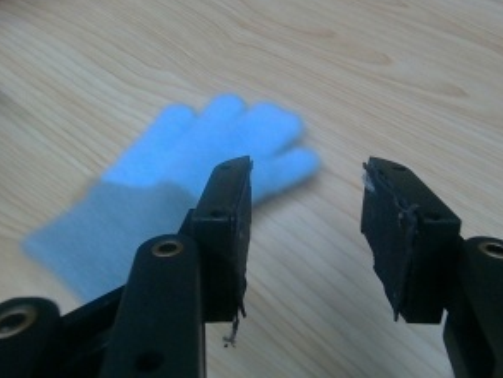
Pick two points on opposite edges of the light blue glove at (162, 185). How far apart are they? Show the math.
Physical size ≈ 13.2 cm
Endpoints: (35, 258), (289, 113)
Size in pixels = sqrt((289 - 35)^2 + (258 - 113)^2) = 292 px
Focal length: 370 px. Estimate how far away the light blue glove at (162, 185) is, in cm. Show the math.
Distance = focal length * physical size / size in pixels = 370 * 13.2 / 292 = 16.7 cm
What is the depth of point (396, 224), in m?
0.081
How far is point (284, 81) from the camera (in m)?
0.225
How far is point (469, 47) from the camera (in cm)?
24.4
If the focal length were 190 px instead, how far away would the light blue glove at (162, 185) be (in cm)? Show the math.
Distance = focal length * physical size / size in pixels = 190 * 13.2 / 292 = 8.6 cm
